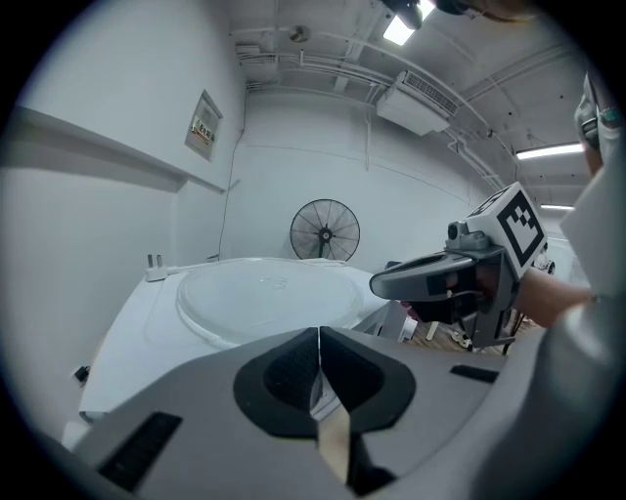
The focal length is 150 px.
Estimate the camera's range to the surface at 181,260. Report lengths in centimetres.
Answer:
105.0 centimetres or so.
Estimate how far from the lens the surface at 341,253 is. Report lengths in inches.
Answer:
That's 67.9 inches.
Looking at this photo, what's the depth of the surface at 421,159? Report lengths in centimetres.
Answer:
187.9 centimetres.
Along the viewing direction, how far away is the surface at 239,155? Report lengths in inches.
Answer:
61.8 inches, roughly.
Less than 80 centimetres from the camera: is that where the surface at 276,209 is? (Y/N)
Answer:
N
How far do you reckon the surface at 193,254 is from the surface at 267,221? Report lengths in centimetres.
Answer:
My estimate is 92.3 centimetres.
